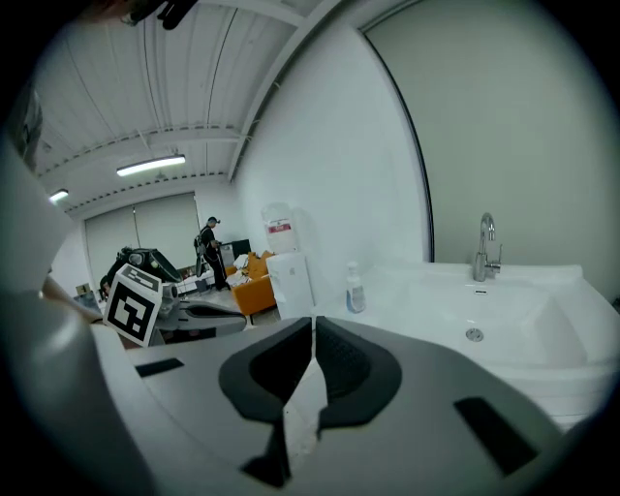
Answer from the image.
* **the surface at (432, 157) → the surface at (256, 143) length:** 2.35 m
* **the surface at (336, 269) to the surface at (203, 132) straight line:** 2.84 m
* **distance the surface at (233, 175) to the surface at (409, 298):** 4.53 m
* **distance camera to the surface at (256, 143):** 1.96 m
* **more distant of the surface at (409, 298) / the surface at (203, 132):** The surface at (203, 132)
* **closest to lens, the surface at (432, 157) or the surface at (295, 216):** The surface at (432, 157)
